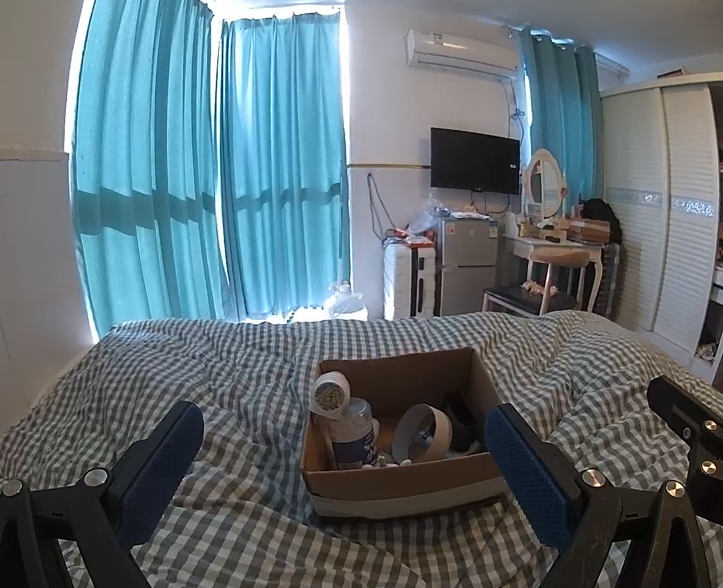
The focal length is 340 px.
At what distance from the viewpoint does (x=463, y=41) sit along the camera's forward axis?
1.91m

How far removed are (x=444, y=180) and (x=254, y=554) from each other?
94.22 inches

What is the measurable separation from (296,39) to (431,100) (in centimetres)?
110.9

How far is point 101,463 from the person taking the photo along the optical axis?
1.043ft

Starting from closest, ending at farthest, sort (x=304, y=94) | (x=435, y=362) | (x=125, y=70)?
(x=435, y=362) < (x=125, y=70) < (x=304, y=94)

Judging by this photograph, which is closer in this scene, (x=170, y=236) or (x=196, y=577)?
(x=196, y=577)

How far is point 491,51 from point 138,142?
94.62 inches

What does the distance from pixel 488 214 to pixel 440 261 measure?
682 mm

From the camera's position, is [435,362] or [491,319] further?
[491,319]

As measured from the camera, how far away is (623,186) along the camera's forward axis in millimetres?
2153

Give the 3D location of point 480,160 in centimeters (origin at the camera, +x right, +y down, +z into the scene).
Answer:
(86.9, -97.0, 225.9)

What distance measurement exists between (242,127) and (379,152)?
3.294ft

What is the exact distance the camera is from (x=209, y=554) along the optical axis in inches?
7.60

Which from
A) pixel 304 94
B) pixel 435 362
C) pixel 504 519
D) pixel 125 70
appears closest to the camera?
pixel 504 519

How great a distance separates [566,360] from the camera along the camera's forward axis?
584 millimetres

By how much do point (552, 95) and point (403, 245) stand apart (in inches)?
76.32

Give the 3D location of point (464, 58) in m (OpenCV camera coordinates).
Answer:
(0.756, -1.691, 1.960)

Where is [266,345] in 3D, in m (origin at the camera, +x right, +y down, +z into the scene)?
(-0.200, 0.108, 0.701)

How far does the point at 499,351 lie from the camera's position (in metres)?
0.64

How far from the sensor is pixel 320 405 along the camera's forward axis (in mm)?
350

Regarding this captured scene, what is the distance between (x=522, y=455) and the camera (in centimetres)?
8.5

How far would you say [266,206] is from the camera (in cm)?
234.1

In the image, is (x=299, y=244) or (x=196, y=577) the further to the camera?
(x=299, y=244)
